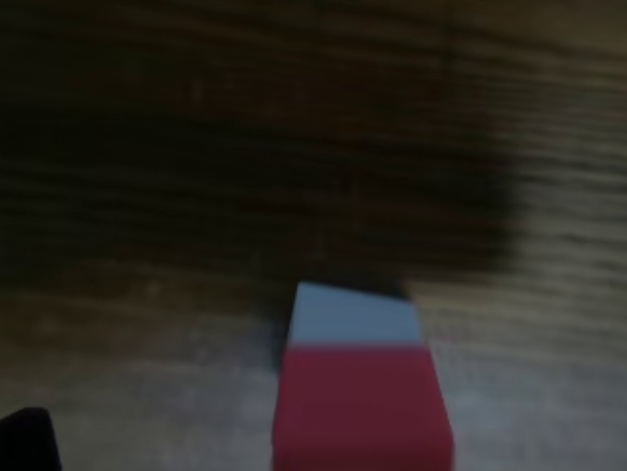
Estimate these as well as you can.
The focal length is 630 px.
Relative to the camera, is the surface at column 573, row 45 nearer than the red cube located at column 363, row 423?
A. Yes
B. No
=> B. No
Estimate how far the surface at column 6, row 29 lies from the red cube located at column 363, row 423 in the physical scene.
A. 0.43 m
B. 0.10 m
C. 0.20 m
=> B. 0.10 m
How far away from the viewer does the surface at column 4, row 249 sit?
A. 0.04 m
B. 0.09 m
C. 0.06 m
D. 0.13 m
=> D. 0.13 m
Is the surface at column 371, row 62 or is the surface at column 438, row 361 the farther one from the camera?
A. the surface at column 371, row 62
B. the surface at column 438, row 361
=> B. the surface at column 438, row 361
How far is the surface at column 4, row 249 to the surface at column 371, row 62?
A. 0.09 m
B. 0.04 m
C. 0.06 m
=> A. 0.09 m
